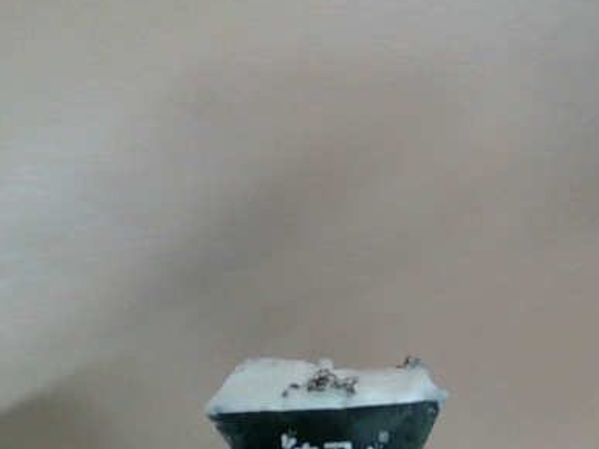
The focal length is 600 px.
the depth at the black printed packet at [324, 445]? Give it in cm. Return JSON.
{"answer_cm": 11.5}

For this photo, is the surface at [457, 98] or the surface at [31, 285] closer to the camera? Return JSON.
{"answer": "surface at [457, 98]"}

i need the depth for the surface at [288, 302]
Give it in cm. Return JSON.
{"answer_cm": 31.7}

What's the camera's distance to the surface at [62, 58]? Give it in cm. Return JSON.
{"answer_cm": 28.6}

